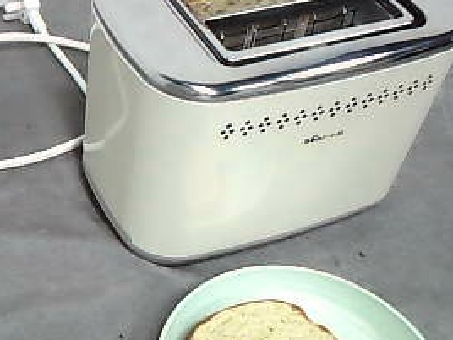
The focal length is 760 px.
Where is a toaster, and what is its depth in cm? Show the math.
Location: (249, 127)
Edges: (85, 123), (447, 67)
Size in the image = sqrt((447 - 85)^2 + (123 - 67)^2) = 366 px
Real size ≈ 25.7 cm
Depth = focal length * real size / size in the image = 760 * 25.7 / 366 = 53.4 cm
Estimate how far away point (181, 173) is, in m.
0.508
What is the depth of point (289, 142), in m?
0.511
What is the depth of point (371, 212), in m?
0.648
